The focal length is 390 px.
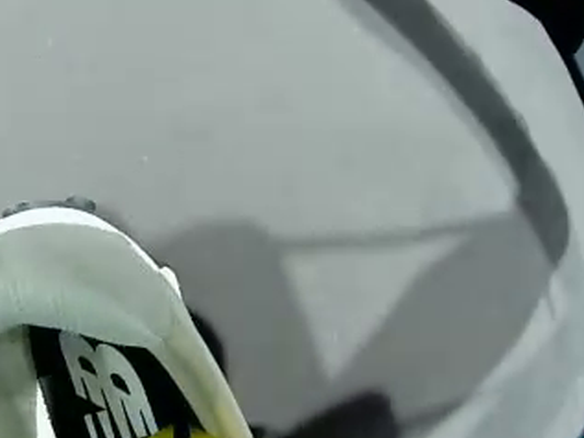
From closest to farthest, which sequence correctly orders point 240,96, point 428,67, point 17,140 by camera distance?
point 17,140, point 240,96, point 428,67

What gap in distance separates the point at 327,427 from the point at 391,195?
14.5 cm

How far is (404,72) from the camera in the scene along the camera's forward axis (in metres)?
0.291

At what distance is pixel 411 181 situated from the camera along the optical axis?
260 millimetres

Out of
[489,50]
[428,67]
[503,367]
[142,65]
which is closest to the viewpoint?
[142,65]

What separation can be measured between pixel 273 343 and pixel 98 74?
0.169m

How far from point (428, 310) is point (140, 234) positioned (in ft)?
0.598

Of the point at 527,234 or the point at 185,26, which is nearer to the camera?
the point at 185,26

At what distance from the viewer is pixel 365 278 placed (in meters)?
0.222

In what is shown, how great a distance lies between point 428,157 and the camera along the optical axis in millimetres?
275

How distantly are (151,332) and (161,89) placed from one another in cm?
14.4

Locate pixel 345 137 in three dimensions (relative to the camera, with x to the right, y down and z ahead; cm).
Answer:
(3.5, -5.2, 24.1)

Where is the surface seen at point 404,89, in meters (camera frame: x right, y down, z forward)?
(0.090, -0.102, 0.284)

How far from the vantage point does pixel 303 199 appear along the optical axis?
21.5cm

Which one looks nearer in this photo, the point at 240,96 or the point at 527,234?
the point at 240,96

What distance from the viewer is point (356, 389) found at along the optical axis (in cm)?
20.3

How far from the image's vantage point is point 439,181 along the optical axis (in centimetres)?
27.5

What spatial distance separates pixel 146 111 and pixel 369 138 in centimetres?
13.9

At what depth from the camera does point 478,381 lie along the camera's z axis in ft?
0.835

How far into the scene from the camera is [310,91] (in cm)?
23.9

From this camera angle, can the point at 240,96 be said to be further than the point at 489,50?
No

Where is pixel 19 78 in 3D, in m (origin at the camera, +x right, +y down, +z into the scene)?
(-0.137, -0.083, 0.161)

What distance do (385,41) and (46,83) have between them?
250 millimetres
